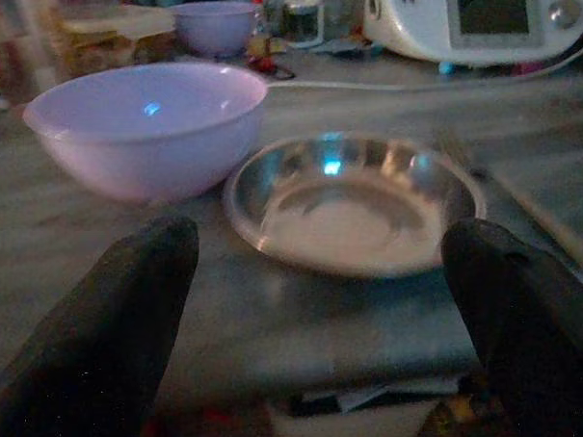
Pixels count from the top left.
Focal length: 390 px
| camera-to-spot at pixel (206,167) distance | 0.212 meters |
| depth order the spot at pixel (549,421) vs the spot at pixel (504,41) - farther | the spot at pixel (504,41) |
| the spot at pixel (408,20) depth estimate | 0.468 meters |
| farther object (the spot at pixel (157,325) | the spot at pixel (376,317)) | the spot at pixel (376,317) |
